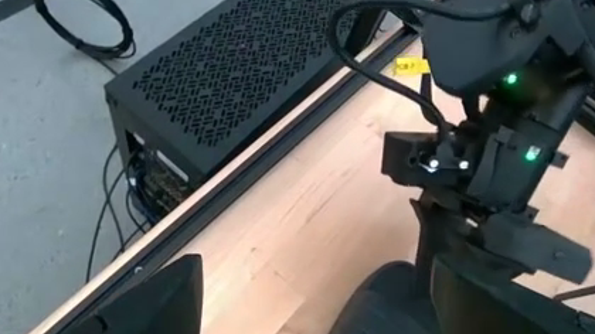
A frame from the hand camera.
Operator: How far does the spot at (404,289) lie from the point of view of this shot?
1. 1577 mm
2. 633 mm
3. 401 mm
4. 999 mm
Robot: 3
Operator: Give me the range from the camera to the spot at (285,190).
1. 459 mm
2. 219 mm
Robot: 1
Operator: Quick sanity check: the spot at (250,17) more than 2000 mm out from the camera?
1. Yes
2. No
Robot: 2
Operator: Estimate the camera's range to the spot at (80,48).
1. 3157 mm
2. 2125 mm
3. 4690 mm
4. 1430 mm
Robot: 4
